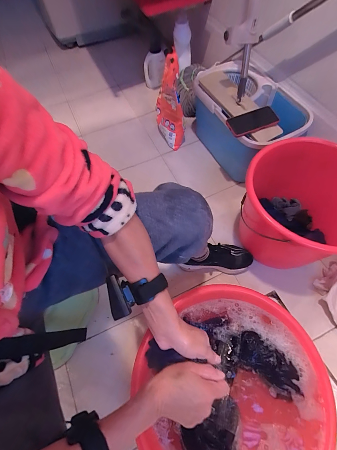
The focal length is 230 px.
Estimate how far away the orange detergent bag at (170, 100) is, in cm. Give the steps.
Edges: (168, 53), (177, 150)
Real size ≈ 43.4 cm
Apparent size = √((177 - 168)² + (150 - 53)²) = 97 px
Depth = focal length · real size / apparent size = 230 · 43.4 / 97 = 102.9 cm
